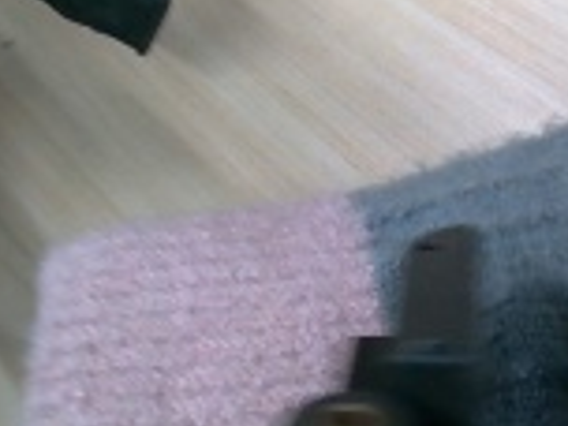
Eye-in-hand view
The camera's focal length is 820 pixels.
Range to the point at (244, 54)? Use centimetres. 20.3 centimetres
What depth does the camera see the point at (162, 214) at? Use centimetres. 18.8 centimetres
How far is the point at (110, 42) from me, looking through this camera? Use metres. 0.223 metres
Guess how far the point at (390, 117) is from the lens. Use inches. 7.0 inches
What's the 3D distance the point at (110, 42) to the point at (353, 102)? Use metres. 0.074 metres
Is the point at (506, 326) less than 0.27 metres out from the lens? yes
